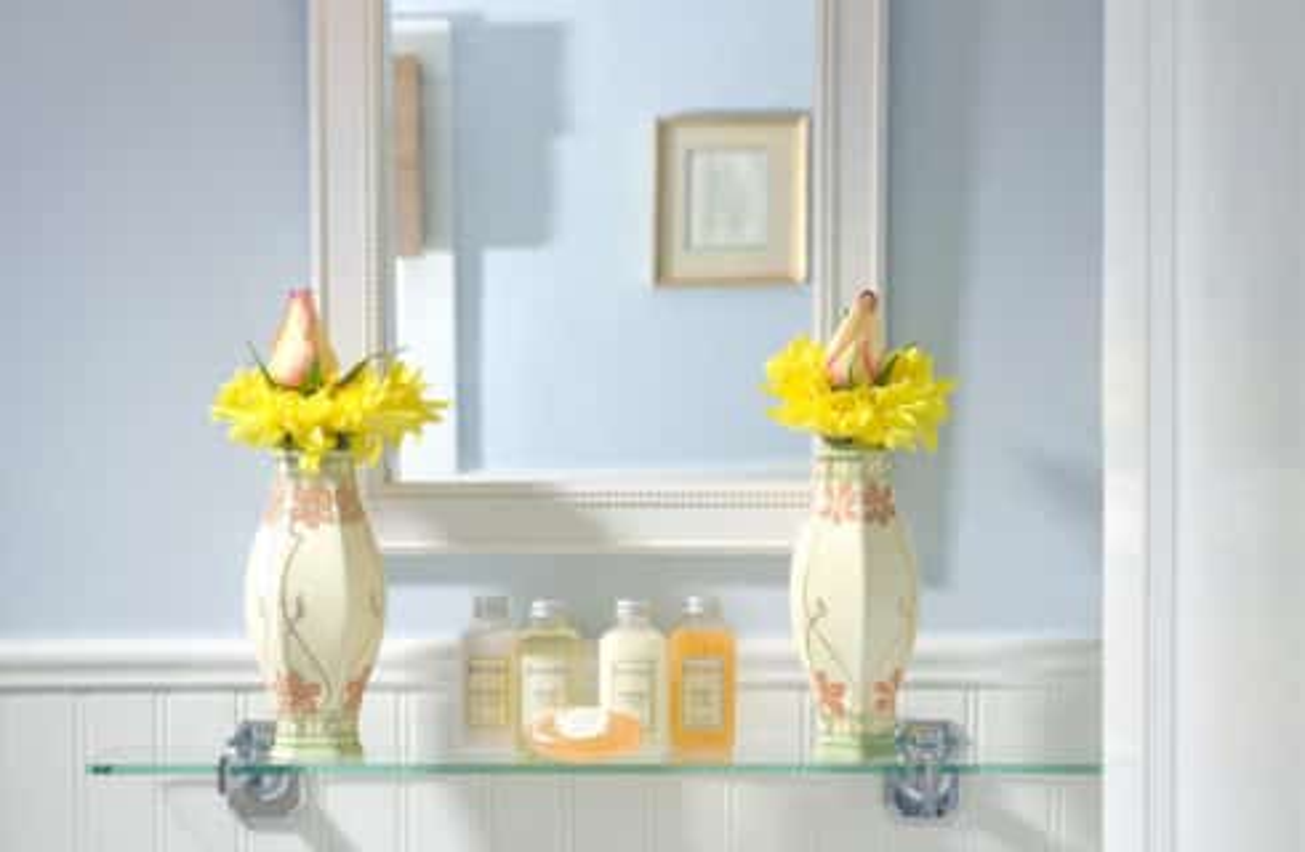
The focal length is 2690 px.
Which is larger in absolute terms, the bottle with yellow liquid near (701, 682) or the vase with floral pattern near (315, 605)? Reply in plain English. In actual size, the bigger of the vase with floral pattern near (315, 605) and the bottle with yellow liquid near (701, 682) is the vase with floral pattern.
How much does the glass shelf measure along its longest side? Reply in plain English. The estimate for the length of the glass shelf is 0.7 m.
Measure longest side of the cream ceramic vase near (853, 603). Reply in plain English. At its longest, the cream ceramic vase near (853, 603) measures roughly 0.2 m.
